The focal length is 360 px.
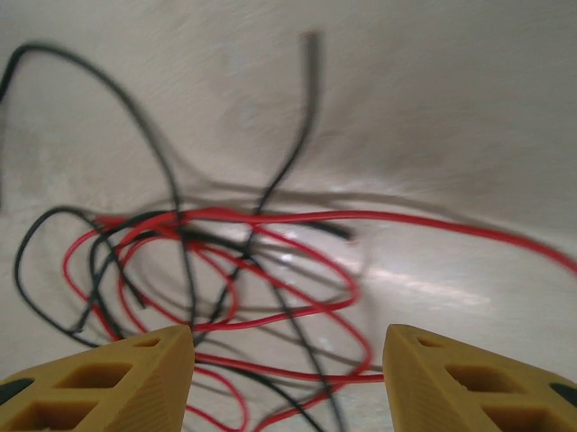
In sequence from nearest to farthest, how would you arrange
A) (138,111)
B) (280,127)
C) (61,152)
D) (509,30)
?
(509,30) → (280,127) → (138,111) → (61,152)

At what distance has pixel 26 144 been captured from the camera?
0.20 metres

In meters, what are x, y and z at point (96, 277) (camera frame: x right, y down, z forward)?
(-0.110, 0.037, 0.203)

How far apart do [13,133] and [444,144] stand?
220mm

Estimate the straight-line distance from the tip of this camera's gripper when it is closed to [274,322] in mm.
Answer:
81

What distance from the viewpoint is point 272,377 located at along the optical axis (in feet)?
0.60

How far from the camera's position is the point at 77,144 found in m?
0.18

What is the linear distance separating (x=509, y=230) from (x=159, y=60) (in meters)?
0.15

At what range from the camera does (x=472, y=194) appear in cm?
12.5

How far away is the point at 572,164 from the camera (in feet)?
0.37

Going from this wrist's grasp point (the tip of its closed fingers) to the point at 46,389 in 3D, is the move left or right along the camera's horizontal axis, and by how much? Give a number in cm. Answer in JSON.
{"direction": "left", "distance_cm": 4.3}

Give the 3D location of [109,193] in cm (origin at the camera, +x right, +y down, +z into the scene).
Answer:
(-9.2, -1.1, 18.4)

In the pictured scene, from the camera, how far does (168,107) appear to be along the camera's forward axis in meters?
0.16

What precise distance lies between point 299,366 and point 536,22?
0.17 metres

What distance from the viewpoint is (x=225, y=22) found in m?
0.14

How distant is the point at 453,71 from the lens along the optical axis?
0.379 ft

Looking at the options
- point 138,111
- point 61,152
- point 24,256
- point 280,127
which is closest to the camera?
point 280,127

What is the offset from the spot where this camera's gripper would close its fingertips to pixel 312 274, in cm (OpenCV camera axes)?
(1.1, -0.7, 6.3)

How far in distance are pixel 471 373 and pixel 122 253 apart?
0.18 meters

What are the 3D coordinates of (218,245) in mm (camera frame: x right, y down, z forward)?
(-32, 15, 169)

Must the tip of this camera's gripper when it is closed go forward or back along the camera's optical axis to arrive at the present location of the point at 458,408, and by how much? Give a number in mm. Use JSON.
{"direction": "back", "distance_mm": 37}

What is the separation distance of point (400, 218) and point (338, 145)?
0.04 meters

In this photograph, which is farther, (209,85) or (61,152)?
(61,152)

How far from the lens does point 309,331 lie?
0.547 feet

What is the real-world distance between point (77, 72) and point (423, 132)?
0.16m

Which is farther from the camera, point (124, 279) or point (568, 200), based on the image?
point (124, 279)

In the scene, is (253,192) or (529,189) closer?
(529,189)
